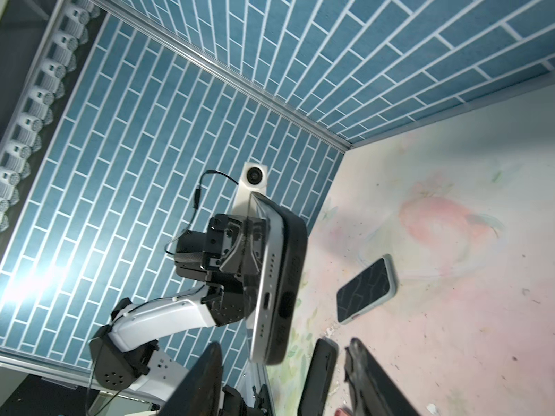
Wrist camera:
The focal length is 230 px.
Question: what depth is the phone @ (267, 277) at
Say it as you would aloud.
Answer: ten centimetres

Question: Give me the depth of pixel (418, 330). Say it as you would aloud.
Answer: thirty-two centimetres

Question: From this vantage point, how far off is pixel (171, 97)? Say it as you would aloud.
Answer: seventy-five centimetres

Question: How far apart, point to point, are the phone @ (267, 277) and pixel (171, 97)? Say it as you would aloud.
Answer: eighty centimetres

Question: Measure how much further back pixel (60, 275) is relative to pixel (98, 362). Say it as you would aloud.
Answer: thirty-five centimetres

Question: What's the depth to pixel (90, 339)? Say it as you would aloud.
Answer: seventy-five centimetres

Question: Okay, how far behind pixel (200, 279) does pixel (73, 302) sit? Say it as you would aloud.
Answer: thirty-seven centimetres

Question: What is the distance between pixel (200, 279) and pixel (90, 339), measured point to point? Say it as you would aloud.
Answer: sixty-nine centimetres

